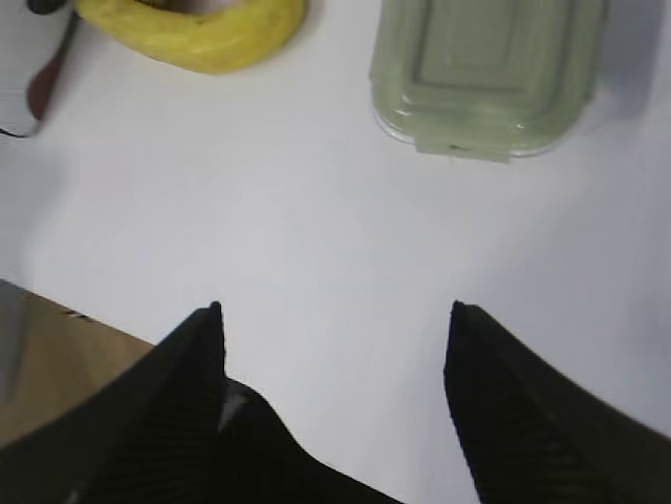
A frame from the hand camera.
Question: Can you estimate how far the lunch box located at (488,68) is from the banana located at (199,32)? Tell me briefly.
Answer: About 18.6 cm.

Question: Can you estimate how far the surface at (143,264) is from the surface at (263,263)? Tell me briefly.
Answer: About 10.0 cm.

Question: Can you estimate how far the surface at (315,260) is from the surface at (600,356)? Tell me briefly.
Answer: About 17.0 cm.

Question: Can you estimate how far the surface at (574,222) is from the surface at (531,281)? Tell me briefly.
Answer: About 3.9 cm.

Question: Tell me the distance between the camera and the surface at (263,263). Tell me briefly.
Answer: 34.6 cm, roughly.

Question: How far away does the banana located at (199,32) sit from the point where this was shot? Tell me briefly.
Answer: Approximately 32.8 cm.

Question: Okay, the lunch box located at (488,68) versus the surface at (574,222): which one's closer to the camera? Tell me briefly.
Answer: It's the lunch box located at (488,68).

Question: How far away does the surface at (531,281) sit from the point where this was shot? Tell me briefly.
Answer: Somewhere near 28.5 cm.

